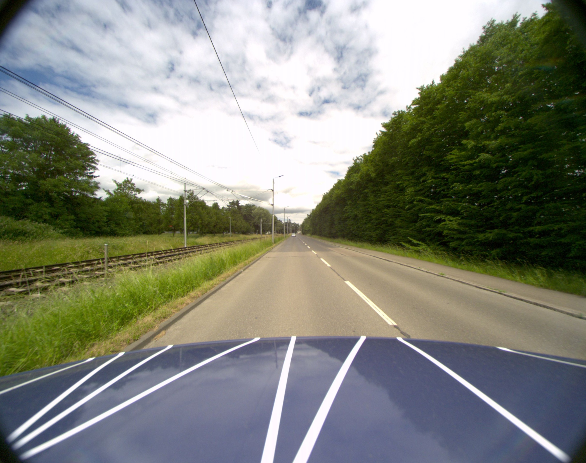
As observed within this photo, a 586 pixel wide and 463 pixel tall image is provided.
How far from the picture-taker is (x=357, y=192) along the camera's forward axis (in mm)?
29340

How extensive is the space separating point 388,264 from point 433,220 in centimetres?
616

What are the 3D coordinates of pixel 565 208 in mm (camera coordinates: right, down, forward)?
(9241, -863, 6996)

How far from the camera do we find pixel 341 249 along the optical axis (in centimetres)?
2102

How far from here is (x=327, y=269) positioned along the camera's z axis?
896 centimetres

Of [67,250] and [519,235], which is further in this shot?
[67,250]

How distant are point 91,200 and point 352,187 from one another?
122ft

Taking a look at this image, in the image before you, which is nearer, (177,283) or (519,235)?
(177,283)

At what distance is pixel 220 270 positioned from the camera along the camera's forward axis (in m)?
7.70

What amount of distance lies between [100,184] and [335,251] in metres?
34.5

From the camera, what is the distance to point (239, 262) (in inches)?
415

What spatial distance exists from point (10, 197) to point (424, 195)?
142ft

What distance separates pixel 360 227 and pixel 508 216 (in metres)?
20.3

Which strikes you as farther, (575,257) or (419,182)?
(419,182)

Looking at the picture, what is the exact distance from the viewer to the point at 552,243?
7527 mm

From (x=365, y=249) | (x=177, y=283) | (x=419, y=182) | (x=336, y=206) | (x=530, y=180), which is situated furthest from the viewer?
(x=336, y=206)

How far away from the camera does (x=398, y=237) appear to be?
18951mm

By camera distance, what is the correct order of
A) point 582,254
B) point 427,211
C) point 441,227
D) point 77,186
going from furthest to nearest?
point 77,186, point 427,211, point 441,227, point 582,254

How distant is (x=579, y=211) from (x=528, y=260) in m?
2.79

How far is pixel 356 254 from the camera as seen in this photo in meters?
15.9

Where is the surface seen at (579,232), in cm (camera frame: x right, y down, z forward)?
(955, -4, 689)

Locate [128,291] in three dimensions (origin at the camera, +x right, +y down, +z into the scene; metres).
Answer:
(-3.39, 1.18, 4.20)

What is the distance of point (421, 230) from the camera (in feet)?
51.5
